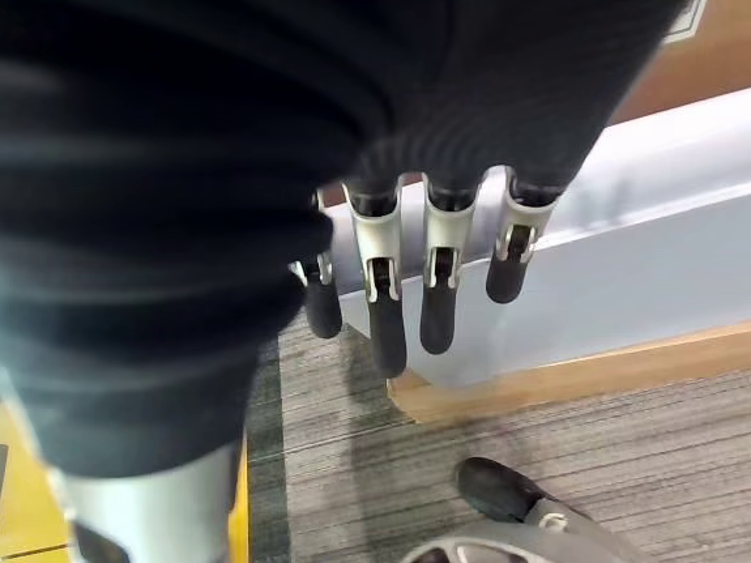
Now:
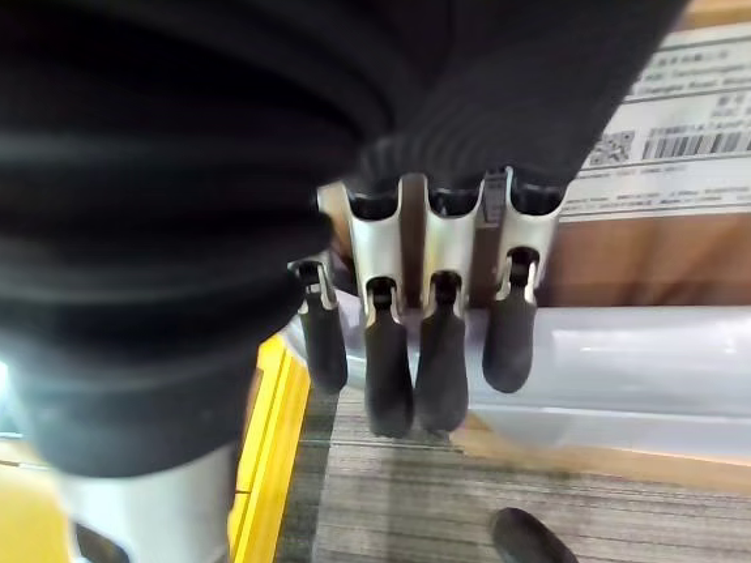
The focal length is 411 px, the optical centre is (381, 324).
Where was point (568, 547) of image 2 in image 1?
[526, 476]
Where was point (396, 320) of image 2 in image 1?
moved
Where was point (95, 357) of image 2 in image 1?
on the gripper
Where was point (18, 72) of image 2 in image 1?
on the gripper
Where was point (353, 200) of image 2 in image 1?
on the gripper
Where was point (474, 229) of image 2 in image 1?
hidden
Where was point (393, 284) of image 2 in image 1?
moved
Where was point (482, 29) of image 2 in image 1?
on the gripper
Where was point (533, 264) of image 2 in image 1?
moved
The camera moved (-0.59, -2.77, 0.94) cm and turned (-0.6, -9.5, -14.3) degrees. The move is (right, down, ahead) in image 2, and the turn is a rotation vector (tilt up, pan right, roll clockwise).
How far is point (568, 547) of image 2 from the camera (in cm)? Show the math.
Match in image 1: (526, 476)
Lens distortion: small
With the camera's turn undone = (526, 476) rotated by (0.6, 9.5, 14.3) degrees = (561, 523)
Parallax in y = 523 − 547 = -24 px
Pixels from centre = 523 − 324 = 199 px
Depth = (focal length × move down − pixels from centre × move ahead) / parallax = (411 × (-2.77) − 199 × 0.94) / (-24) = (-1138.47 − 187.06) / (-24) = -1325.53 / (-24) = 55.2 cm
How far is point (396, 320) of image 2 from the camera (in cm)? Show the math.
Match in image 1: it moved, so can't triangulate
Depth by eye ≈ 12.6 cm
